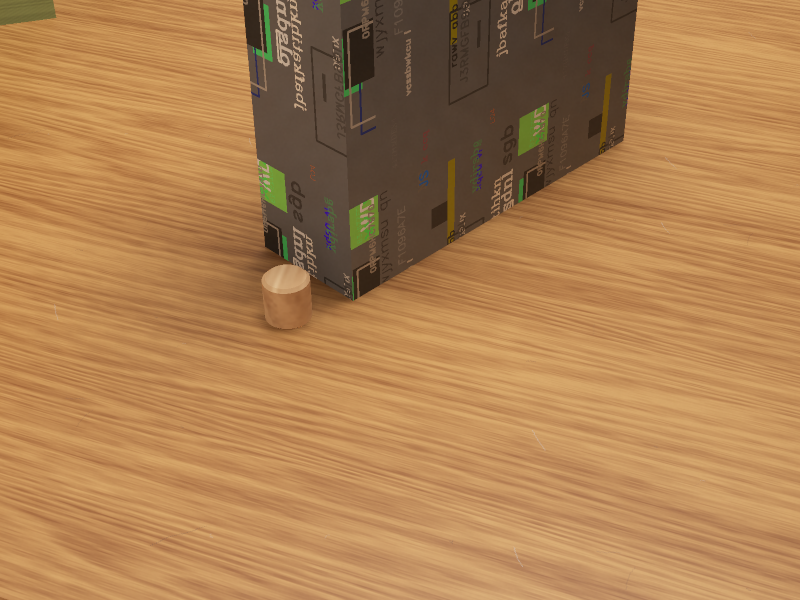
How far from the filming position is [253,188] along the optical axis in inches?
25.98

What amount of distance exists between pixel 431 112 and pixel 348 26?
0.237 feet

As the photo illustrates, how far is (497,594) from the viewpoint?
1.477 feet

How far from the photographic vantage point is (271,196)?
59.4 cm

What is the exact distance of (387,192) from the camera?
0.567 meters

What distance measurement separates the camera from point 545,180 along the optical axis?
2.143 feet

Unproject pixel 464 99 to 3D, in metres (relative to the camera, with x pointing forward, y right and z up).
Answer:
(0.578, 0.028, 0.088)

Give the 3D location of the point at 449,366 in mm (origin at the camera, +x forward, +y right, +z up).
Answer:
(547, 21, -28)

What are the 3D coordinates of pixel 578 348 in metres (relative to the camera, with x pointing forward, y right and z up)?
(0.556, 0.075, -0.021)

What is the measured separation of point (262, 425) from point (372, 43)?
0.157 m

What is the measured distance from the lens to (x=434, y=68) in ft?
1.818

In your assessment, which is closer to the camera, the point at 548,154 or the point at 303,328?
the point at 303,328

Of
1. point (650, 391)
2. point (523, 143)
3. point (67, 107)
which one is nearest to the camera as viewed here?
point (650, 391)

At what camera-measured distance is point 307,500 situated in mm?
487

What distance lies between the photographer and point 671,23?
31.66 inches

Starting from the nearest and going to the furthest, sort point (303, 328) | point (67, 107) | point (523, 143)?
point (303, 328)
point (523, 143)
point (67, 107)

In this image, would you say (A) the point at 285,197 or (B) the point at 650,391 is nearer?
(B) the point at 650,391

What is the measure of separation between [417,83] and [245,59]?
0.249 meters

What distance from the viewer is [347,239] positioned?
22.22 inches

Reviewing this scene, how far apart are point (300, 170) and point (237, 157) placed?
125mm

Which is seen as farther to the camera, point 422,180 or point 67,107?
point 67,107

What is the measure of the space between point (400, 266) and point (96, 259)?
142 millimetres

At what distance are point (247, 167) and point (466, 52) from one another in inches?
6.26
